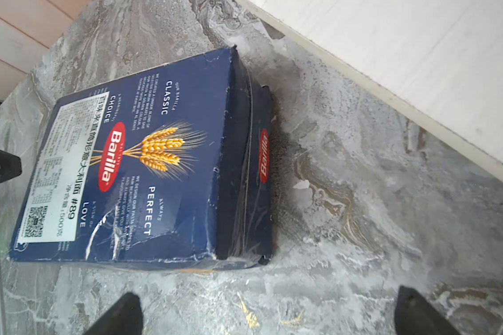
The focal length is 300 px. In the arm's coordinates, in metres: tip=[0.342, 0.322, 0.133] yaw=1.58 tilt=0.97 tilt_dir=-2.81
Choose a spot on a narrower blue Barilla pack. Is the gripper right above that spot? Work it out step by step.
Narrower blue Barilla pack: pixel (149, 188)
Going straight down, the gripper lands at: (344, 299)
Error right in the image ~ -0.110 m
Error up in the image ~ 0.061 m
Image right, in the arm's axes = (cos(yaw), sin(yaw)) = (cos(1.58), sin(1.58)) = (-0.009, 1.000)
Image up, in the arm's axes = (-sin(yaw), cos(yaw)) = (-1.000, -0.009)
Move = error right * image right + error up * image up = -0.110 * (-0.009, 1.000) + 0.061 * (-1.000, -0.009) = (-0.060, -0.111) m
New position = tip + move = (0.342, 0.322) + (-0.060, -0.111) = (0.282, 0.211) m
Distance to move = sqrt((-0.060)**2 + (-0.111)**2) = 0.126 m
Lined up (within 0.02 m)? 0.126 >= 0.02, so no
